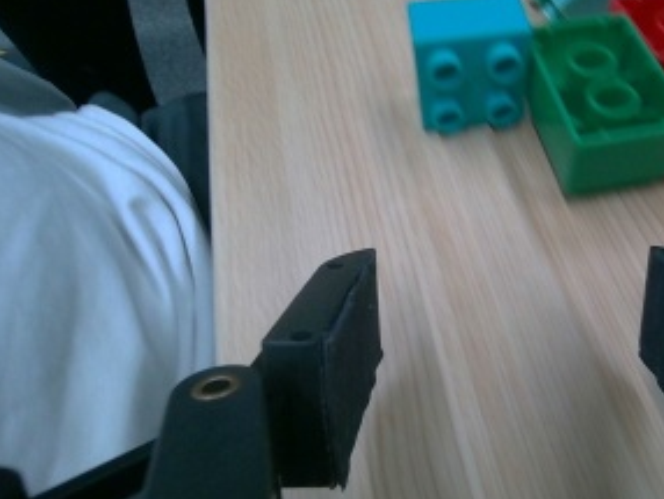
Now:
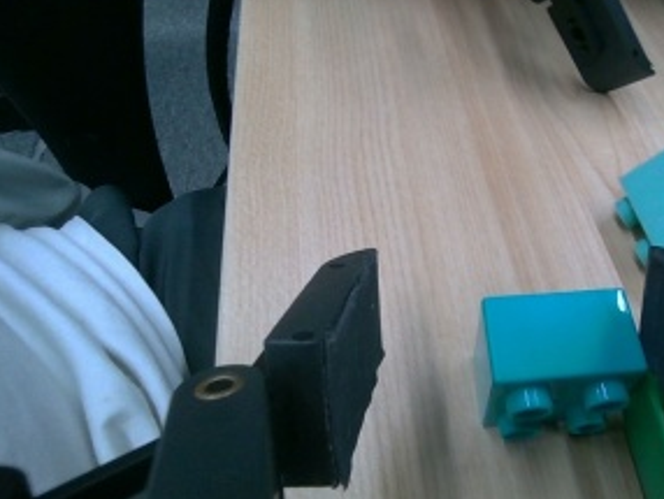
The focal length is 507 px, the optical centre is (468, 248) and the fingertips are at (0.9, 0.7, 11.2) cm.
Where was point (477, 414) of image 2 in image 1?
[417, 123]
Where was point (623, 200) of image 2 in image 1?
out of view
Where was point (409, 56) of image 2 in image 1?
out of view
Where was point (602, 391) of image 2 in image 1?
[497, 48]
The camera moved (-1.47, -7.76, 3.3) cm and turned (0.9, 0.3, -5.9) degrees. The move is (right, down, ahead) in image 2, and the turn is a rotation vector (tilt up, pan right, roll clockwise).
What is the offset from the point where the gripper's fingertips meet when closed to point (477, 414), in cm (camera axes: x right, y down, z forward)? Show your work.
Match in image 1: (417, 123)
Lens distortion: small
Without the rotation = (417, 123) rotated by (-0.9, -0.3, 5.9) degrees = (427, 127)
Parallax in y = 127 − 414 = -287 px
Pixels from centre = 127 − 248 = -121 px
Depth = (focal length × move down − pixels from centre × move ahead) / parallax = (507 × (-7.76) − (-121) × 3.3) / (-287) = (-3934.32 − (-399.3)) / (-287) = -3535.02 / (-287) = 12.3 cm
Right of the camera = (x − centre x) × depth / focal length = (477 − 468) × 12.3 / 507 = 0.2 cm
Down from the camera = (y − centre y) × depth / focal length = (414 − 248) × 12.3 / 507 = 4.0 cm
From the fingertips = (right, down, depth) − fingertips = (0.2, 4.0, 12.3) − (0.9, 0.7, 11.2) = (-0.7, 3.3, 1.1) cm
Between the fingers? no
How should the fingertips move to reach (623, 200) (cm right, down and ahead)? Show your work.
Match in image 1: out of view, so can't triangulate
Estimated depth ≈ 15.5 cm
Right of the camera = (x − centre x) × depth / focal length = (623 − 468) × 15.5 / 507 = 4.7 cm
Down from the camera = (y − centre y) × depth / focal length = (200 − 248) × 15.5 / 507 = -1.5 cm
From the fingertips = (right, down, depth) − fingertips = (4.7, -1.5, 15.5) − (0.9, 0.7, 11.2) = (3.8, -2.2, 4.3) cm
Between the fingers? no
